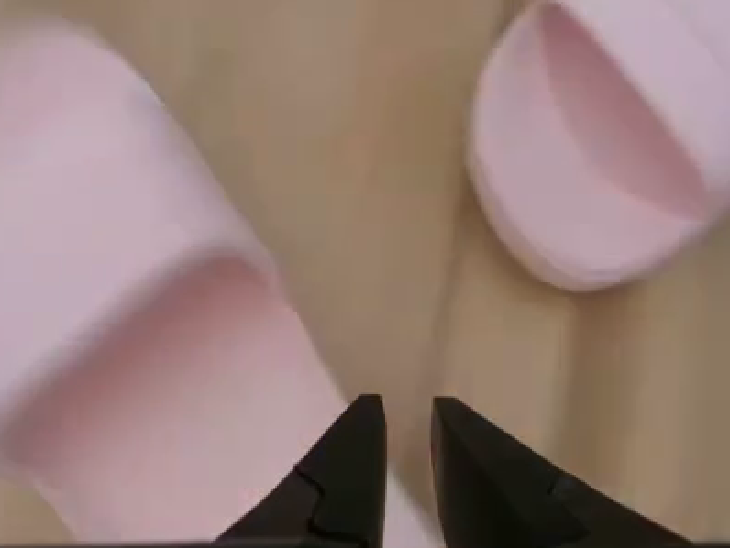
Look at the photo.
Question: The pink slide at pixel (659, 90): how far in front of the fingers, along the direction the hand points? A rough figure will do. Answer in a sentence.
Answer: To be level with the pink slide at pixel (659, 90), the gripper must still advance 10 cm.

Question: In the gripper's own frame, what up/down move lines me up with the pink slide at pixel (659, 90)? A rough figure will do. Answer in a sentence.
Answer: The up/down move of the end effector in its own frame that lines it up with the pink slide at pixel (659, 90) is 6 cm up.

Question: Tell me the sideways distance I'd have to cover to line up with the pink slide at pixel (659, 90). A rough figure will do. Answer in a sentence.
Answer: With respect to the gripper tips, the lateral displacement of the pink slide at pixel (659, 90) is 8 cm right.

